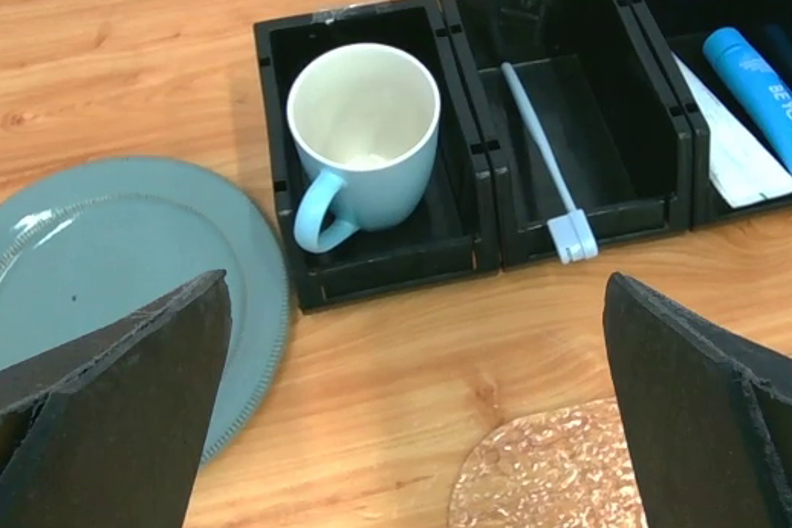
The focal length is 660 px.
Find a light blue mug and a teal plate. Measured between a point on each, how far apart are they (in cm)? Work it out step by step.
Light blue mug: at (361, 130), depth ≈ 42.5 cm
Teal plate: at (90, 279), depth ≈ 41.4 cm
Gap in the image plane ≈ 19.4 cm
Depth gap = 42.5 - 41.4 = 1.1 cm
Total distance = √(gap in the image plane² + depth gap²) = √(19.4² + 1.1²) = 19.4 cm
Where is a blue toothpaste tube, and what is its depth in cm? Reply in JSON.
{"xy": [779, 106], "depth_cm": 42.8}
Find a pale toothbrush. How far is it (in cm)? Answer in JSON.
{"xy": [542, 147], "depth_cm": 42.6}
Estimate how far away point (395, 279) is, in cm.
39.0
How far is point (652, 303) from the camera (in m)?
0.12
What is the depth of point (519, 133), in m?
0.47
